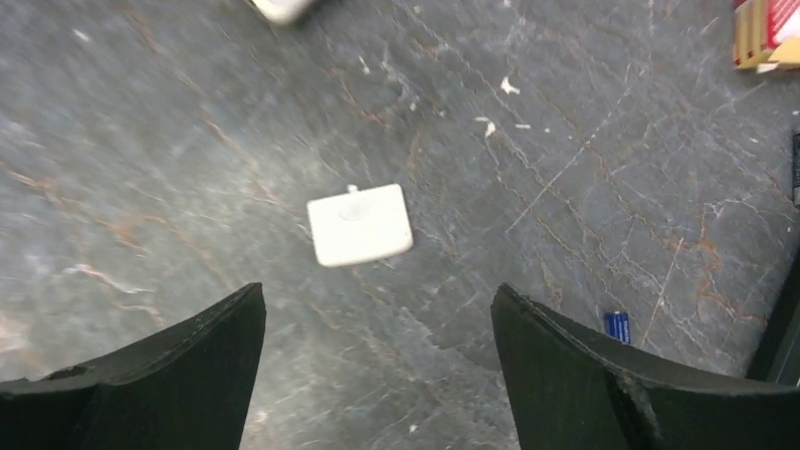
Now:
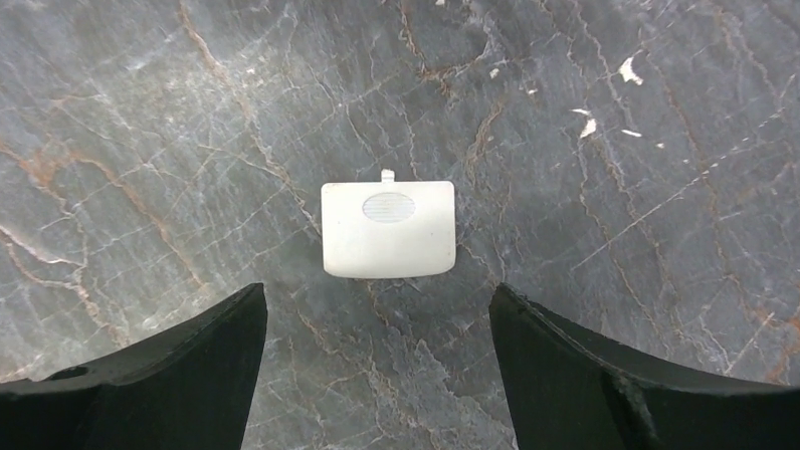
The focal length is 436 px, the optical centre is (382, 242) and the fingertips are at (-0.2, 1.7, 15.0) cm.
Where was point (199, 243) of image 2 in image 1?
[229, 261]
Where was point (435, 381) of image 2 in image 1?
[421, 339]
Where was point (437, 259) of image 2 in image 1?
[398, 241]
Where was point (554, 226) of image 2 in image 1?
[483, 202]
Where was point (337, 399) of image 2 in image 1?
[347, 365]
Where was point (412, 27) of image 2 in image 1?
[351, 90]
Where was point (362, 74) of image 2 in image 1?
[323, 126]
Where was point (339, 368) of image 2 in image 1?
[344, 339]
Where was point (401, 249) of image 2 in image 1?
[370, 238]
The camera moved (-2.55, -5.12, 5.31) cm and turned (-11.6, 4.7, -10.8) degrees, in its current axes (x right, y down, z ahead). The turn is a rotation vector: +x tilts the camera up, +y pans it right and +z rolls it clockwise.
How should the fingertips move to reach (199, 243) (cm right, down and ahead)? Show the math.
In image 1: (229, 261)
Lens distortion: small
Without the rotation = (229, 261) rotated by (11.6, -4.7, 10.8) degrees = (192, 137)
Shift in y = 137 - 243 = -106 px
Pixels from centre = 137 - 242 = -105 px
Depth = (focal length * move down - pixels from centre * move ahead) / shift = (436 * (-5.12) - (-105) * 5.31) / (-106) = (-2232.32 - (-557.55)) / (-106) = -1674.77 / (-106) = 15.8 cm
Right of the camera = (x - centre x) * depth / focal length = (199 - 382) * 15.8 / 436 = -6.6 cm
Down from the camera = (y - centre y) * depth / focal length = (243 - 242) * 15.8 / 436 = 0.0 cm
From the fingertips = (right, down, depth) - fingertips = (-6.6, 0.0, 15.8) - (-0.2, 1.7, 15.0) = (-6.4, -1.7, 0.8) cm
Would the fingertips close on that exact spot? no
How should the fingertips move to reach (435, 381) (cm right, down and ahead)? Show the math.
In image 1: (421, 339)
Lens distortion: small
Without the rotation = (421, 339) rotated by (11.6, -4.7, 10.8) degrees = (375, 252)
Shift in y = 252 - 381 = -129 px
Pixels from centre = 252 - 242 = 10 px
Depth = (focal length * move down - pixels from centre * move ahead) / shift = (436 * (-5.12) - 10 * 5.31) / (-129) = (-2232.32 - 53.1) / (-129) = -2285.42 / (-129) = 17.7 cm
Right of the camera = (x - centre x) * depth / focal length = (435 - 382) * 17.7 / 436 = 2.2 cm
Down from the camera = (y - centre y) * depth / focal length = (381 - 242) * 17.7 / 436 = 5.6 cm
From the fingertips = (right, down, depth) - fingertips = (2.2, 5.6, 17.7) - (-0.2, 1.7, 15.0) = (2.4, 3.9, 2.7) cm
Would the fingertips close on that exact spot? no
